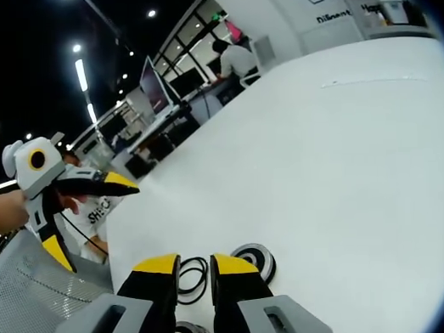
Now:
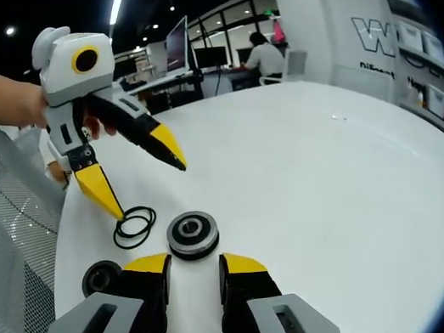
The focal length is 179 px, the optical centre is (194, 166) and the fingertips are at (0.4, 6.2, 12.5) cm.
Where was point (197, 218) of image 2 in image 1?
[250, 252]
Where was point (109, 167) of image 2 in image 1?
[132, 226]
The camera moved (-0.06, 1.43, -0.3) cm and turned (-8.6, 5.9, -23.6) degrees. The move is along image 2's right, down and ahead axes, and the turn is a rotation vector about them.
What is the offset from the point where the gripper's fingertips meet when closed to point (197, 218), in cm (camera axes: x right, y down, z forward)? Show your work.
Match in image 1: (250, 252)
Lens distortion: too large to triangulate
Depth by eye ≈ 14.7 cm
Right of the camera = (x - centre x) × depth / focal length = (197 - 194) × 14.7 / 179 = 0.2 cm
Down from the camera = (y - centre y) × depth / focal length = (218 - 166) × 14.7 / 179 = 4.3 cm
From the fingertips = (right, down, depth) - fingertips = (0.2, 4.3, 14.7) - (0.4, 6.2, 12.5) = (-0.2, -1.9, 2.2) cm
Would closing now pinch that exact spot? no
